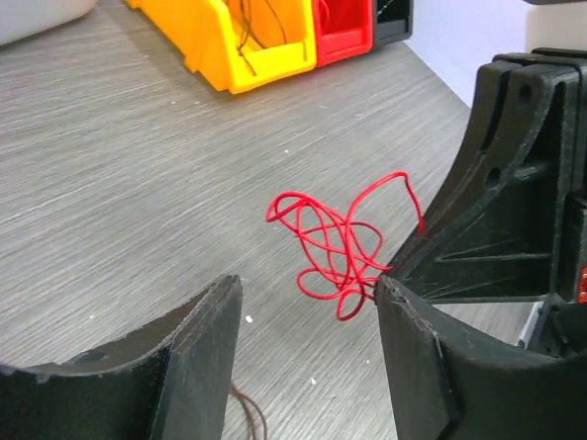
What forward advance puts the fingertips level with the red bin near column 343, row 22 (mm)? Something like 433 millimeters.
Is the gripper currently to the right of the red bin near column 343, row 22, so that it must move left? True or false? False
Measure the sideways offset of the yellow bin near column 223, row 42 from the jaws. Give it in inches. Estimate: 2.8 inches left.
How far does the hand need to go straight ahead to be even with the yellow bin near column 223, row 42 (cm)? Roughly 24.4 centimeters.
